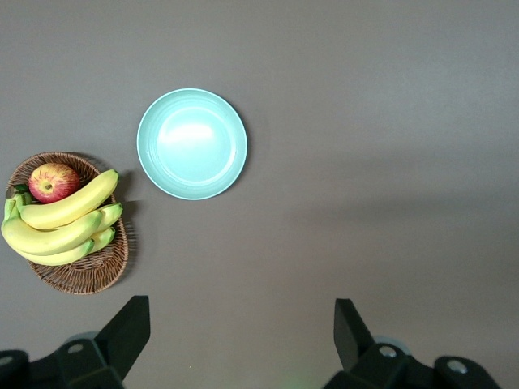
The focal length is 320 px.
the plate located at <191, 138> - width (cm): 19.7
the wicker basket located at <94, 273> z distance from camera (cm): 62.3
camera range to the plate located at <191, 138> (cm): 57.9
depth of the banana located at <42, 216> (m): 0.523
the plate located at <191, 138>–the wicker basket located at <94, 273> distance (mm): 335
